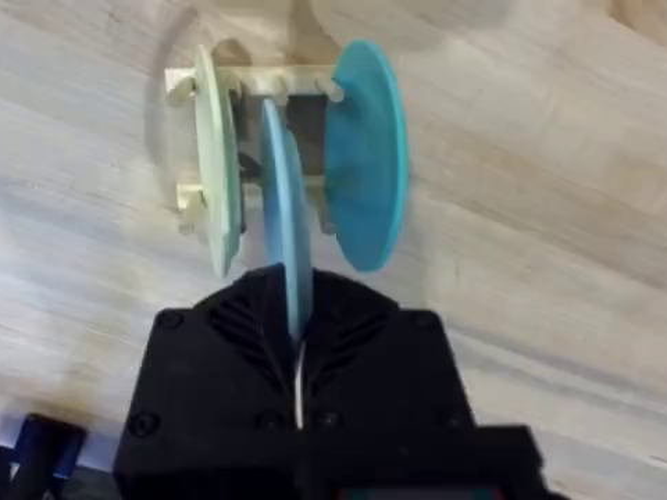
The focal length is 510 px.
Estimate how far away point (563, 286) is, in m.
0.37
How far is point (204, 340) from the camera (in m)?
0.16
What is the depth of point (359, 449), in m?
0.12
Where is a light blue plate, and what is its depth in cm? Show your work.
Location: (364, 168)
Endpoints: (366, 40), (366, 271)
Apparent size = 271 - 40 = 231 px
Actual size: about 10.8 cm
Distance = focal length * actual size / apparent size = 510 * 10.8 / 231 = 23.8 cm
